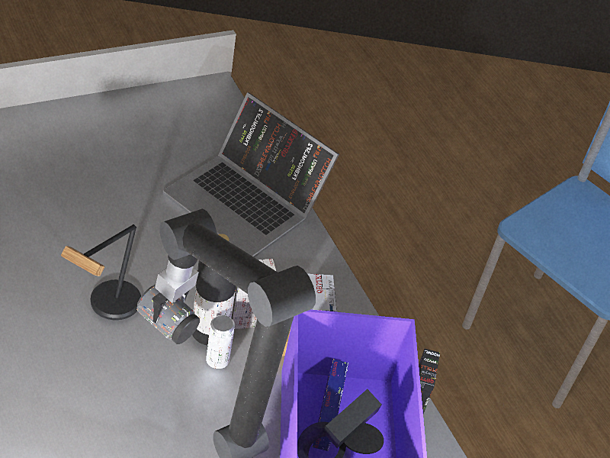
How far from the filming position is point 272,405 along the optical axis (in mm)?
2314

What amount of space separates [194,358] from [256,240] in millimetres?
397

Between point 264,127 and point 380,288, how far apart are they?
91.8 cm

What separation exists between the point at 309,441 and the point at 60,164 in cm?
106.6

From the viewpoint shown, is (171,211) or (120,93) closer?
(171,211)

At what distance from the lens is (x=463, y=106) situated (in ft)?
13.847

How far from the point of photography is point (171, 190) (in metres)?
2.723

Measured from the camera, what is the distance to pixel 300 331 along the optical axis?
2277 millimetres

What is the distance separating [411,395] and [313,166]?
75.1cm

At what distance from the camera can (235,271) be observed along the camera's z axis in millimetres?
1762

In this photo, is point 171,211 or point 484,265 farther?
point 484,265

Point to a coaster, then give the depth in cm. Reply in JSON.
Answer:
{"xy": [365, 440], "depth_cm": 211.2}

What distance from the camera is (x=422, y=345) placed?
331.9cm

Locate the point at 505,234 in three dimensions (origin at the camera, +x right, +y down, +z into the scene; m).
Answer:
(0.589, 0.017, 3.063)

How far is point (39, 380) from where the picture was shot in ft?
7.455

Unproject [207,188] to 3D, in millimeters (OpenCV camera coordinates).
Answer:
(-255, -107, 2747)

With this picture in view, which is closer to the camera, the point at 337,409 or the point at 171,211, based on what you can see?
the point at 337,409

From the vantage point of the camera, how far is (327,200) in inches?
146.54

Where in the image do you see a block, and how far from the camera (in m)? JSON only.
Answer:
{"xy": [351, 418], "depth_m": 2.059}
